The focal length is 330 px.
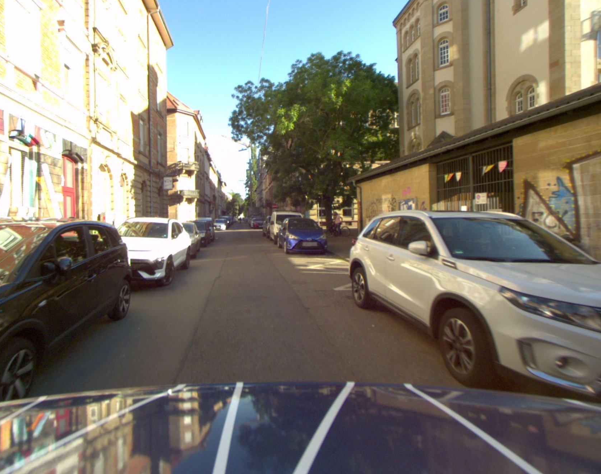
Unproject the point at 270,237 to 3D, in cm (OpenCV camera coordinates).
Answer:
(-218, -1, 2161)

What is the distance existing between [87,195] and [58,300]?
10297mm

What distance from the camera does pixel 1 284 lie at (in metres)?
2.49

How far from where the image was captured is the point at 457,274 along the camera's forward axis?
11.7ft

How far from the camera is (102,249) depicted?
4.33 metres

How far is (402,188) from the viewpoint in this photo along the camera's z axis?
14076 mm

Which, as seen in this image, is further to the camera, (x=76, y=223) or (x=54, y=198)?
(x=76, y=223)

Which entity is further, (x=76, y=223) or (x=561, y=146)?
(x=76, y=223)

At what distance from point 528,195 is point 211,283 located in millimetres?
7647

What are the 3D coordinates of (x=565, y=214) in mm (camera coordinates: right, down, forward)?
(5141, -498, 7668)

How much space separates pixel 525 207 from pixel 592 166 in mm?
1597

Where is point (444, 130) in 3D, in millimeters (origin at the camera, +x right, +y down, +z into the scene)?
(7819, -6091, 20008)

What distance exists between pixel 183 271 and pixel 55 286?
7.02 meters

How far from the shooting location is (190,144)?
38.0 m

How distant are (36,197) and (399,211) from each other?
42.6ft

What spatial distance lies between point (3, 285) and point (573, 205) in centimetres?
936

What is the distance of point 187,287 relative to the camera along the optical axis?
7730 mm

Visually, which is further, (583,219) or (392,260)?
(583,219)

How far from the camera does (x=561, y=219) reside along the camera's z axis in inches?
305

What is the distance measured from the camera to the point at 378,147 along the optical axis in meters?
29.8

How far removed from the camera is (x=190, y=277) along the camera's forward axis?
8943 millimetres

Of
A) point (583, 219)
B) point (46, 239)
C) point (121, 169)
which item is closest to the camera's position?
point (46, 239)

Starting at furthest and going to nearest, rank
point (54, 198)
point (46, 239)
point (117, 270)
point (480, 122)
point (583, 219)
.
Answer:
point (480, 122) > point (54, 198) > point (583, 219) > point (117, 270) > point (46, 239)
